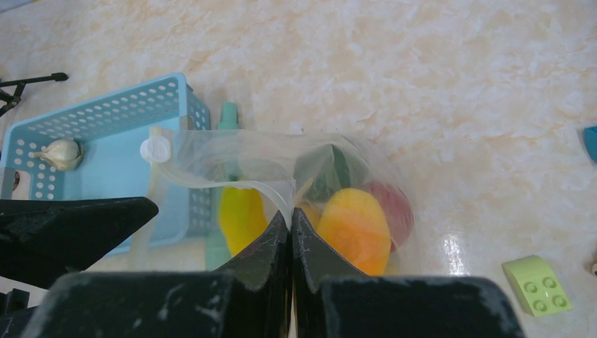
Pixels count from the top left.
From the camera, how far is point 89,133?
47.1cm

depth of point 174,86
39.1cm

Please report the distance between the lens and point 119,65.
53.0cm

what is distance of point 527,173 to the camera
31.9cm

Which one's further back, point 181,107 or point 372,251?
point 181,107

